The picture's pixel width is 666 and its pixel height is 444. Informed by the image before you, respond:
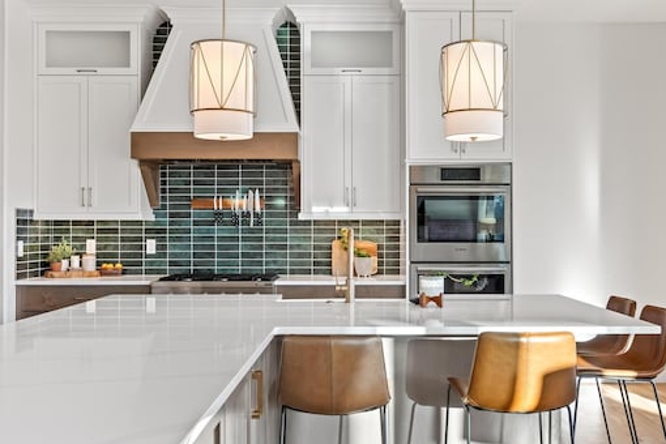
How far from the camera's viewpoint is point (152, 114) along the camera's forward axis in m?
4.97

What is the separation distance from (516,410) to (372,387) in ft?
1.68

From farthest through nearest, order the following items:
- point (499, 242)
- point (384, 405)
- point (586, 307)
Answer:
point (499, 242), point (586, 307), point (384, 405)

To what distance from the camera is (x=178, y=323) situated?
2.45 metres

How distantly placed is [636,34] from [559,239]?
177 centimetres

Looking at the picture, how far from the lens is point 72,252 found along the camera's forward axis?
5422mm

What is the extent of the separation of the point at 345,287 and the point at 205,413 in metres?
2.04

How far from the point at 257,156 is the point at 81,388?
3.62m

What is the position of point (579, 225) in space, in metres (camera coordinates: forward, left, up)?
(5.44, -2.00, -0.03)

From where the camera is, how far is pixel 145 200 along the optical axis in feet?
17.1

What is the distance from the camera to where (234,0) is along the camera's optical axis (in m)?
4.92

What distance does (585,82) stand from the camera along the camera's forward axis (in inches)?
214

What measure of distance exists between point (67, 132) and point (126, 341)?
3.52 m

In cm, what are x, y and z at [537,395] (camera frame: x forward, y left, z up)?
(232, -71, -60)

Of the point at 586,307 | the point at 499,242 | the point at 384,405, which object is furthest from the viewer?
the point at 499,242

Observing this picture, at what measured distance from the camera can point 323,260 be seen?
540cm

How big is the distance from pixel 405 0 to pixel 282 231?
1.98 meters

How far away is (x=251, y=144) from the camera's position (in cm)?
492

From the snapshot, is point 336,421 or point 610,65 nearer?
point 336,421

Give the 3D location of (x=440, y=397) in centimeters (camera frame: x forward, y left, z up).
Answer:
(278, -45, -73)

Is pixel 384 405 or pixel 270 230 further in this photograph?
pixel 270 230

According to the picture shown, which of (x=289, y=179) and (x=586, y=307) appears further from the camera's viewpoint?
(x=289, y=179)

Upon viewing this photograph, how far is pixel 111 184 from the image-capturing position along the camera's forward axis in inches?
201
